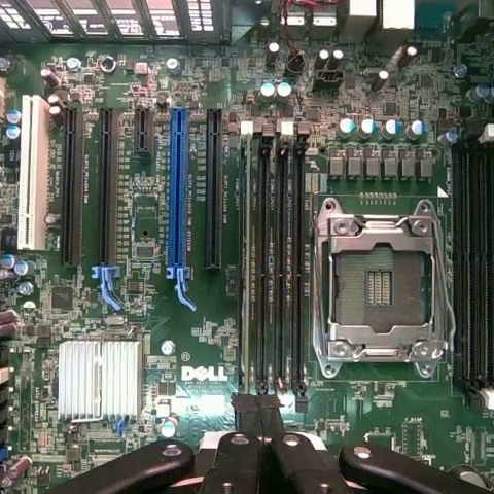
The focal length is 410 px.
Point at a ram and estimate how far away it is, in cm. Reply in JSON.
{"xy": [247, 258], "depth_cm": 23.4}
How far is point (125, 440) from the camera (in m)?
0.233
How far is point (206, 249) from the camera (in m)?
0.234
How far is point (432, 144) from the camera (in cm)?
24.0
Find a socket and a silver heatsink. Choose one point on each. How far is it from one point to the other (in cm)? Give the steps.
Socket: at (382, 277), depth ≈ 23.5 cm
Silver heatsink: at (99, 377), depth ≈ 22.5 cm
Gap in the image plane ≈ 17.0 cm
Depth gap = 23.5 - 22.5 = 1.0 cm
Total distance = √(gap in the image plane² + depth gap²) = √(17.0² + 1.0²) = 17.0 cm
